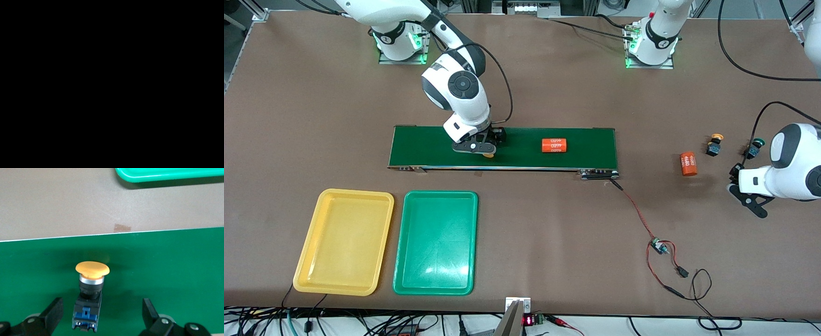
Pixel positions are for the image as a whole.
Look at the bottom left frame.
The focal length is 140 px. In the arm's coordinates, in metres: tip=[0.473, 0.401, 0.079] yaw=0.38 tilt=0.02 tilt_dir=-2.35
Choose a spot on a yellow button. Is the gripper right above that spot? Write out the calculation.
Yellow button: pixel (92, 287)
Spot straight below the gripper: (104, 295)
Gap right in the image ≈ -0.011 m
Gap up in the image ≈ 0.023 m
Image right, in the arm's axes = (cos(yaw), sin(yaw)) = (cos(0.38), sin(0.38)) = (0.929, 0.371)
Image up, in the arm's axes = (-sin(yaw), cos(yaw)) = (-0.371, 0.929)
Move = gap right * image right + gap up * image up = -0.011 * (0.929, 0.371) + 0.023 * (-0.371, 0.929) = (-0.019, 0.017) m
Goal = tip + move = (0.473, 0.401) + (-0.019, 0.017) = (0.454, 0.418) m
Length of the move = sqrt((-0.019)^2 + 0.017^2) = 0.025 m
Lined up (within 0.02 m)? 0.025 >= 0.02, so no
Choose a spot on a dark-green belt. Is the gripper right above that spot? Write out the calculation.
Dark-green belt: pixel (157, 259)
Spot straight below the gripper: (104, 295)
Gap right in the image ≈ 0.069 m
Gap up in the image ≈ 0.049 m
Image right, in the arm's axes = (cos(yaw), sin(yaw)) = (cos(0.38), sin(0.38)) = (0.929, 0.371)
Image up, in the arm's axes = (-sin(yaw), cos(yaw)) = (-0.371, 0.929)
Move = gap right * image right + gap up * image up = 0.069 * (0.929, 0.371) + 0.049 * (-0.371, 0.929) = (0.046, 0.071) m
Goal = tip + move = (0.473, 0.401) + (0.046, 0.071) = (0.519, 0.472) m
Length of the move = sqrt(0.046^2 + 0.071^2) = 0.085 m
Lined up (within 0.02 m)? 0.085 >= 0.02, so no
